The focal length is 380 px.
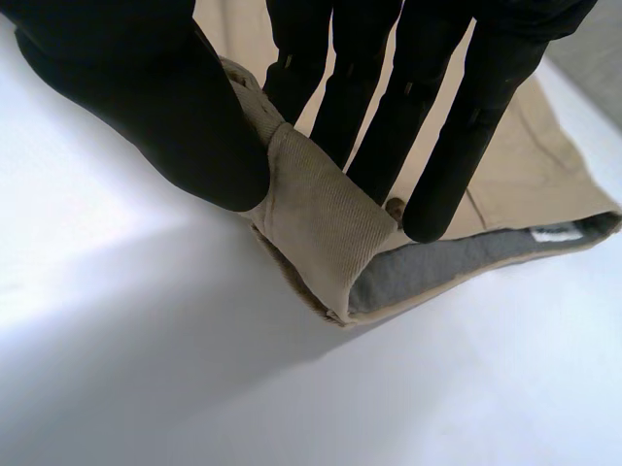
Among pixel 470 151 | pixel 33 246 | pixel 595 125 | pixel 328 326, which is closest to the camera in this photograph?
pixel 470 151

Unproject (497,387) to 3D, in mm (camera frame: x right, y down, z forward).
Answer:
(100, 83, 200)

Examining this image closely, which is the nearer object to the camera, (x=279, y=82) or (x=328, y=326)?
(x=279, y=82)

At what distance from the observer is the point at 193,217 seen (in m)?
0.180

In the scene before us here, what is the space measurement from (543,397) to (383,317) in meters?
0.106

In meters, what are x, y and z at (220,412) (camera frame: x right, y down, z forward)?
(-0.032, 0.067, 0.141)

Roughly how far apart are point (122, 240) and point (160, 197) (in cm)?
2.8

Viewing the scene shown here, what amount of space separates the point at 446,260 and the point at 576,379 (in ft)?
0.347

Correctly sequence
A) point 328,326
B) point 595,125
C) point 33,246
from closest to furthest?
1. point 33,246
2. point 328,326
3. point 595,125

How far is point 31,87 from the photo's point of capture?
18.1 cm

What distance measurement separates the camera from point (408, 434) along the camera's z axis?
16.6 centimetres

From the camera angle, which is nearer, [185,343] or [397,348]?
[185,343]

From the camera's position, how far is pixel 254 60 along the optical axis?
0.236 metres

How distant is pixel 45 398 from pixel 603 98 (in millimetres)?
731

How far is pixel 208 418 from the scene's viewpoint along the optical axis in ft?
0.452

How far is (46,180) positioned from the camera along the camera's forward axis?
0.160 m

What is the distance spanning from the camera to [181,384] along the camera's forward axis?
14.0 cm

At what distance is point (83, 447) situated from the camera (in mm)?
119

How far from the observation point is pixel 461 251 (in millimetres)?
245

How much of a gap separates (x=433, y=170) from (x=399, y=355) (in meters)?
0.101

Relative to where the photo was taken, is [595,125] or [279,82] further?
[595,125]

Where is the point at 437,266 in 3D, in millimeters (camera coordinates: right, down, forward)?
(78, 22, 228)

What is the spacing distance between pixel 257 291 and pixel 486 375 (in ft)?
0.429
